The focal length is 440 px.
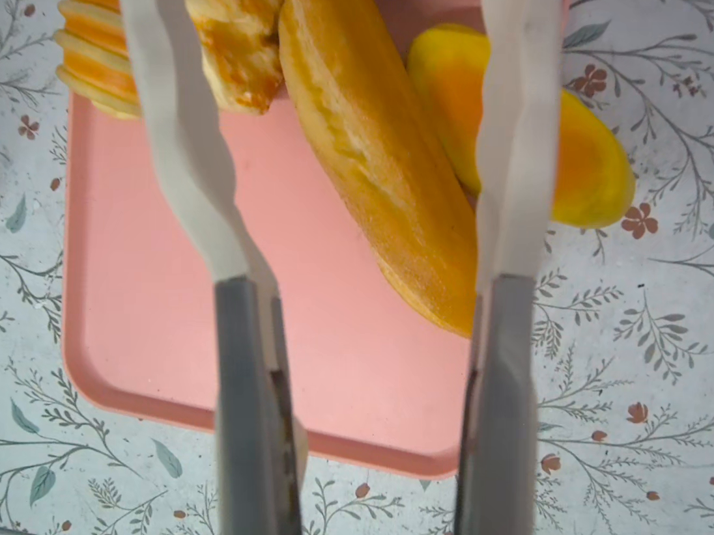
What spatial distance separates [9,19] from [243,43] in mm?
178

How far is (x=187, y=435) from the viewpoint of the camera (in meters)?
0.293

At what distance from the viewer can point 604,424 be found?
9.81 inches

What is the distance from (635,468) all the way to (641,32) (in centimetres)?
23.0

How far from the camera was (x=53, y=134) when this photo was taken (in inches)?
11.18

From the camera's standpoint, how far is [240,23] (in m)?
0.207

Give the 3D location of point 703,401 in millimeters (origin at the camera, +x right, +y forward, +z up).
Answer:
(199, 239, -72)

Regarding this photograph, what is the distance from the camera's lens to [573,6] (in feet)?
0.751

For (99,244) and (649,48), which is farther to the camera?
(99,244)

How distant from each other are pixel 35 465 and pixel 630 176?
404mm

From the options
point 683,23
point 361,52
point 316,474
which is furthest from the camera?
point 316,474

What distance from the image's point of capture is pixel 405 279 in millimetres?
201

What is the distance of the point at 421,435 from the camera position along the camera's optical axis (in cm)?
26.4

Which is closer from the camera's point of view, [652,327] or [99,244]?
[652,327]

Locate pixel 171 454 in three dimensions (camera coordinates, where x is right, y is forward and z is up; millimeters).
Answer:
(-124, 296, -118)

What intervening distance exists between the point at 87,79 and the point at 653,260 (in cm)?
31.7

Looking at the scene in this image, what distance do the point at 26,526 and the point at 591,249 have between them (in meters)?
0.421

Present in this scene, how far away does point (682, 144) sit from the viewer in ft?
0.747

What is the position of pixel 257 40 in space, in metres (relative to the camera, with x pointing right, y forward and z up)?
(-0.048, 0.217, 0.104)

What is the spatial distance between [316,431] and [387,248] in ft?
0.443

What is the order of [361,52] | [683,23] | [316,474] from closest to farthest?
[361,52] < [683,23] < [316,474]

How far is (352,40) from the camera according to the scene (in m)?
0.186
